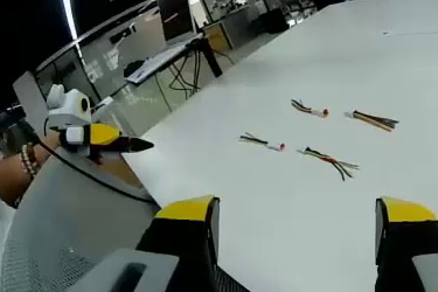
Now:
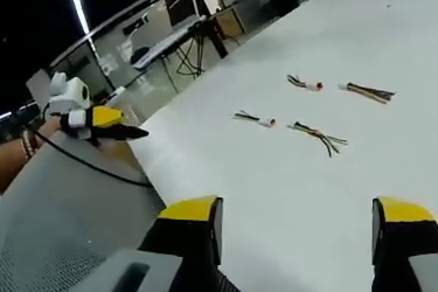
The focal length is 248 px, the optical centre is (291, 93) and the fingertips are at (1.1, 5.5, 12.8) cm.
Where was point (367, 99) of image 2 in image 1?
[373, 127]
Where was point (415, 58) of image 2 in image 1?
[414, 87]
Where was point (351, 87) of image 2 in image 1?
[357, 115]
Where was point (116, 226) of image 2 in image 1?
[119, 238]
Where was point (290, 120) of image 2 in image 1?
[300, 145]
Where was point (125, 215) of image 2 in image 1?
[129, 229]
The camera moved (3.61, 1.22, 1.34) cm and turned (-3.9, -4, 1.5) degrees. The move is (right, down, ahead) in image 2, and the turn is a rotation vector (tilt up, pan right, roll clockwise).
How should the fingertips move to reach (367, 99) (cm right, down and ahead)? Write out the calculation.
Match in image 1: (373, 127)
Lens distortion: small
With the camera's turn undone = (373, 127) rotated by (3.9, 4, -1.5) degrees = (393, 108)
Disparity in x = 393 − 367 = 26 px
Pixels from centre = 393 − 291 = 102 px
Depth = (focal length × move right − pixels from centre × move ahead) / disparity = (248 × 3.61 − 102 × 1.34) / 26 = (895.28 − 136.68) / 26 = 758.6 / 26 = 29.2 cm
Right of the camera ≈ 9.2 cm
Down from the camera ≈ 0.8 cm
From the fingertips = (right, down, depth) − fingertips = (9.2, 0.8, 29.2) − (1.1, 5.5, 12.8) = (8.1, -4.7, 16.4) cm
Between the fingers? no
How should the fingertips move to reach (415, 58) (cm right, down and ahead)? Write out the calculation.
Match in image 1: (414, 87)
Lens distortion: large, but it mostly cancels out here
With the camera's turn undone = (414, 87) rotated by (3.9, 4, -1.5) degrees = (437, 66)
Disparity in x = 437 − 415 = 22 px
Pixels from centre = 437 − 291 = 146 px
Depth = (focal length × move right − pixels from centre × move ahead) / disparity = (248 × 3.61 − 146 × 1.34) / 22 = (895.28 − 195.64) / 22 = 699.64 / 22 = 31.8 cm
Right of the camera ≈ 17.5 cm
Down from the camera ≈ -4.9 cm
From the fingertips = (right, down, depth) − fingertips = (17.5, -4.9, 31.8) − (1.1, 5.5, 12.8) = (16.4, -10.4, 19.0) cm
Between the fingers? no
